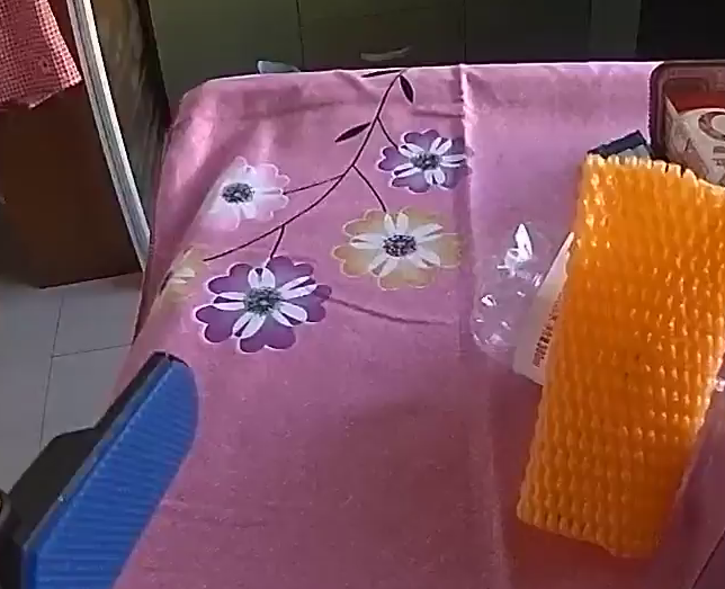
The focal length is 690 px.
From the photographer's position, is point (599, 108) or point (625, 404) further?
point (599, 108)

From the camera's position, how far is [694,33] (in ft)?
4.605

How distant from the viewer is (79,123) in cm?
125.5

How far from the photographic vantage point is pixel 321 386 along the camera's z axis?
329mm

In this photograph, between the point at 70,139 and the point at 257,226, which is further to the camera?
the point at 70,139

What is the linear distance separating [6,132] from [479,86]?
44.92 inches

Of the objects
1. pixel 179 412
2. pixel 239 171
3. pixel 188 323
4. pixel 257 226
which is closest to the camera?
pixel 179 412

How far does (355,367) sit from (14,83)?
3.596ft

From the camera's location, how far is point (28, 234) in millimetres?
1452

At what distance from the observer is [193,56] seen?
5.836 ft

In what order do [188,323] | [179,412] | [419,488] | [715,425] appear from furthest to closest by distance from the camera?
[188,323] → [419,488] → [715,425] → [179,412]

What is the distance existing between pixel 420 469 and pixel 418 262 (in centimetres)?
13.6

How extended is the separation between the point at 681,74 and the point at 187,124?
14.40 inches

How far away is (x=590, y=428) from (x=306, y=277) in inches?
7.87

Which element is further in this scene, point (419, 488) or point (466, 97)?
point (466, 97)

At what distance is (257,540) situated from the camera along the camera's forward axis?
10.67 inches

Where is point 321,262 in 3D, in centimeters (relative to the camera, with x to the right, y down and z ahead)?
(-2.3, -1.8, 39.7)

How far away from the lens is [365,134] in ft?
1.590

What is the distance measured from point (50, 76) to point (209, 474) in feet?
3.460

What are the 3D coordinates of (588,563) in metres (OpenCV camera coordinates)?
(0.081, 0.107, 0.244)

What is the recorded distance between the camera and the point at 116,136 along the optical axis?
128.6cm

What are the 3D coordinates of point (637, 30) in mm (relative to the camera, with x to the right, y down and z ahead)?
(729, -695, 1648)

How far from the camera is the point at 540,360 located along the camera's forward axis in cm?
27.6
